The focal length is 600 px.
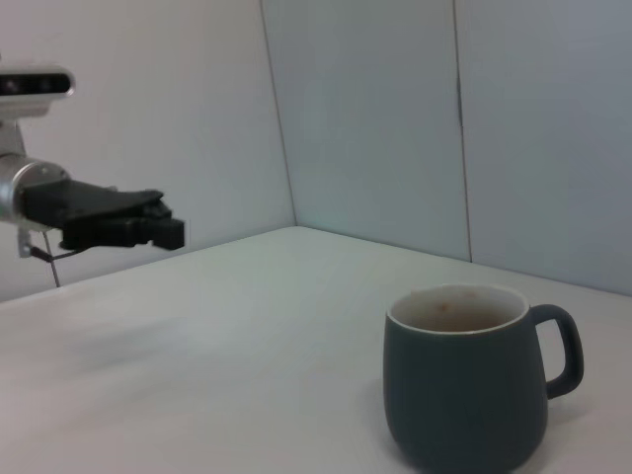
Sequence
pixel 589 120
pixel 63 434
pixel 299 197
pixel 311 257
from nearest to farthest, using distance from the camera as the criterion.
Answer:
pixel 63 434 → pixel 589 120 → pixel 311 257 → pixel 299 197

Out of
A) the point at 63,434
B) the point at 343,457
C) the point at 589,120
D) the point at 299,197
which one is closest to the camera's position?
the point at 343,457

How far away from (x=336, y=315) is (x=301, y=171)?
41.1cm

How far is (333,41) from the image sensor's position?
0.809 meters

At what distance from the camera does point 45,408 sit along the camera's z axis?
0.480 meters

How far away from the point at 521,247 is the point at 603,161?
130mm

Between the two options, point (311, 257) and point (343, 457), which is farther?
point (311, 257)

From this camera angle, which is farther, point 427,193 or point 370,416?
point 427,193

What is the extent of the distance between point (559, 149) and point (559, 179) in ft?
0.094

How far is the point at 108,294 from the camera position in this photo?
75.4cm

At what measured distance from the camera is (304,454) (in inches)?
14.85

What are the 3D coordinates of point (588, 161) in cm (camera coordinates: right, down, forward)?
(24.1, -7.0, 54.9)

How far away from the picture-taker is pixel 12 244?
0.792 m

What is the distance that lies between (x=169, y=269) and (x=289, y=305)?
0.275 metres

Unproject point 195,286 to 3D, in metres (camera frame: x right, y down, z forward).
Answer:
(-0.158, 0.060, 0.743)

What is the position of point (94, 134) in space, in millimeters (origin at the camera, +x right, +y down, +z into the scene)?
(-314, -143, 829)

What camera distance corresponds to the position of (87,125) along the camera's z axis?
0.822 metres

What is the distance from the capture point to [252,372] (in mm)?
495

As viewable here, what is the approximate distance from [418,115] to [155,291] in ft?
1.267

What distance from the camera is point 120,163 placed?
33.58 inches

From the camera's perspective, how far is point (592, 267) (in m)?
0.573

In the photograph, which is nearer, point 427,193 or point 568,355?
point 568,355

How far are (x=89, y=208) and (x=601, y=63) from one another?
17.46 inches
